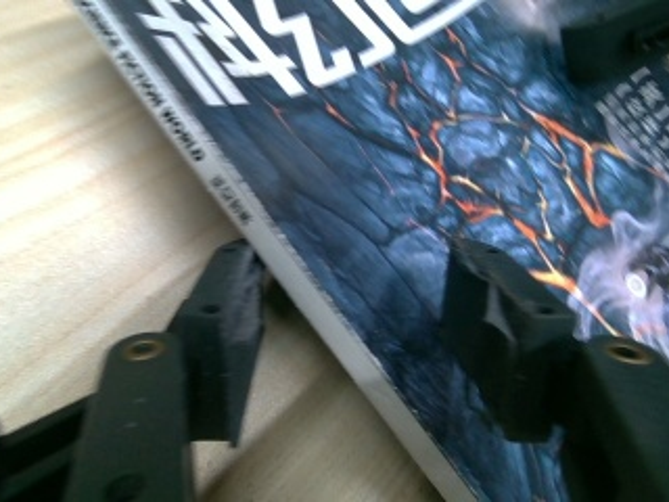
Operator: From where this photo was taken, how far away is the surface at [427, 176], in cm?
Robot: 11.8 centimeters or so.
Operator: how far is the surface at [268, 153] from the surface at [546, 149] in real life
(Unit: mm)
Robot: My estimate is 95 millimeters.
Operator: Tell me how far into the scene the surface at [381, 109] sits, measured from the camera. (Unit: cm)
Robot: 12.6 centimeters or so.
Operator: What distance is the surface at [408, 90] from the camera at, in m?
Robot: It's roughly 0.135 meters from the lens.
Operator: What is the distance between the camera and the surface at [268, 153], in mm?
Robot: Depth: 99 millimeters.
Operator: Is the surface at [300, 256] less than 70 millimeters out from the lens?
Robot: No
